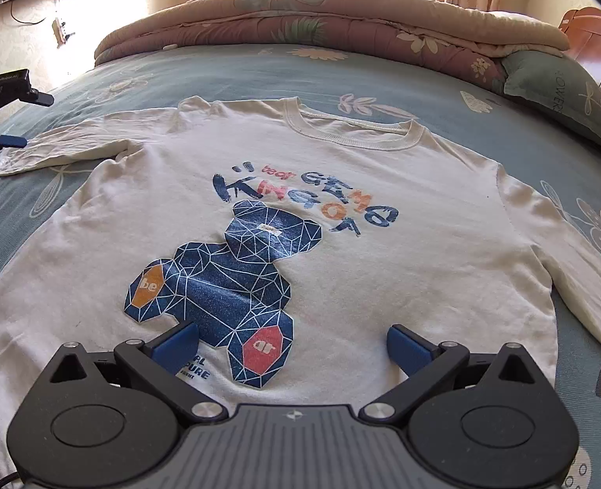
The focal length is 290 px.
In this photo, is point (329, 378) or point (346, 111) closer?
point (329, 378)

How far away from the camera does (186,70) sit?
533 millimetres

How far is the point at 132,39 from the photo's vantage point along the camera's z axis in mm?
877

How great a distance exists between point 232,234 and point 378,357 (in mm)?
119

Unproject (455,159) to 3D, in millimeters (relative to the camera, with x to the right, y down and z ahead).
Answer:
(168, -93, 277)

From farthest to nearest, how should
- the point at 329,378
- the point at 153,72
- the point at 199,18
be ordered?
the point at 199,18 > the point at 153,72 > the point at 329,378

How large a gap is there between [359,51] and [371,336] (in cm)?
82.7

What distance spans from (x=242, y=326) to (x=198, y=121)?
0.28m

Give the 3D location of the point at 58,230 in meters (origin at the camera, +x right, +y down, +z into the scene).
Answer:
(-0.212, -0.015, 0.191)

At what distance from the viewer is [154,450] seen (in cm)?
3.8

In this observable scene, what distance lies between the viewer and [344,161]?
0.26 metres

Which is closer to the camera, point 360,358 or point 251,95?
point 360,358

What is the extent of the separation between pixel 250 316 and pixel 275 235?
0.198 ft

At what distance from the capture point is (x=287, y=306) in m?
0.16

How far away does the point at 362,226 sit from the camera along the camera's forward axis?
0.658 ft

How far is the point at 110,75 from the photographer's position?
0.62 metres

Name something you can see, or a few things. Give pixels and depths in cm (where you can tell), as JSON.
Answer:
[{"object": "white long-sleeved shirt", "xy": [402, 243], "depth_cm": 19.0}, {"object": "folded pink floral quilt", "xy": [304, 31], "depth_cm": 70.3}, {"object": "teal pillow", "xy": [558, 93]}, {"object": "wooden headboard", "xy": [586, 31]}]

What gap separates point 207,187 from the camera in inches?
9.05
